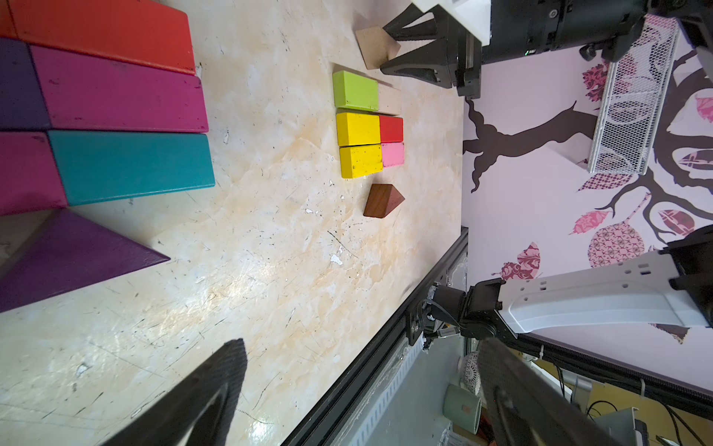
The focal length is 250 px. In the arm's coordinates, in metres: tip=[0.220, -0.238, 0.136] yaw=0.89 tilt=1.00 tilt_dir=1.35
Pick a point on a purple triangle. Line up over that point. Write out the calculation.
Purple triangle: at (75, 253)
Spot straight below the gripper: (210, 284)
Gap right in the picture ≈ -0.061 m
Gap up in the picture ≈ 0.037 m
Picture right, in the arm's axes = (cos(yaw), sin(yaw)) = (cos(0.89), sin(0.89)) = (0.629, 0.777)
Picture up, in the arm's axes = (-sin(yaw), cos(yaw)) = (-0.777, 0.629)
Move = gap right × picture right + gap up × picture up = -0.061 × (0.629, 0.777) + 0.037 × (-0.777, 0.629) = (-0.067, -0.024) m
Target = tip + move = (0.220, -0.238) + (-0.067, -0.024) = (0.153, -0.262) m
Length of the move = √((-0.067)² + (-0.024)²) = 0.071 m
Lined up to begin with (within 0.02 m)? 0.071 ≥ 0.02, so no
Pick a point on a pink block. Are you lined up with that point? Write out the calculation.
Pink block: at (100, 93)
Spot straight below the gripper: (210, 284)
Gap right in the picture ≈ -0.049 m
Gap up in the picture ≈ 0.098 m
Picture right, in the arm's axes = (cos(yaw), sin(yaw)) = (cos(0.89), sin(0.89)) = (0.629, 0.777)
Picture up, in the arm's axes = (-sin(yaw), cos(yaw)) = (-0.777, 0.629)
Move = gap right × picture right + gap up × picture up = -0.049 × (0.629, 0.777) + 0.098 × (-0.777, 0.629) = (-0.107, 0.024) m
Target = tip + move = (0.220, -0.238) + (-0.107, 0.024) = (0.113, -0.214) m
Length of the move = √((-0.107)² + 0.024²) = 0.110 m
Lined up (within 0.02 m)? 0.110 ≥ 0.02, so no
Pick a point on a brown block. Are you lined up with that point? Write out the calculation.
Brown block: at (384, 199)
Spot straight below the gripper: (210, 284)
Gap right in the picture ≈ 0.186 m
Gap up in the picture ≈ 0.050 m
Picture right, in the arm's axes = (cos(yaw), sin(yaw)) = (cos(0.89), sin(0.89)) = (0.629, 0.777)
Picture up, in the arm's axes = (-sin(yaw), cos(yaw)) = (-0.777, 0.629)
Move = gap right × picture right + gap up × picture up = 0.186 × (0.629, 0.777) + 0.050 × (-0.777, 0.629) = (0.078, 0.176) m
Target = tip + move = (0.220, -0.238) + (0.078, 0.176) = (0.298, -0.062) m
Length of the move = √(0.078² + 0.176²) = 0.193 m
Lined up (within 0.02 m)? 0.193 ≥ 0.02, so no
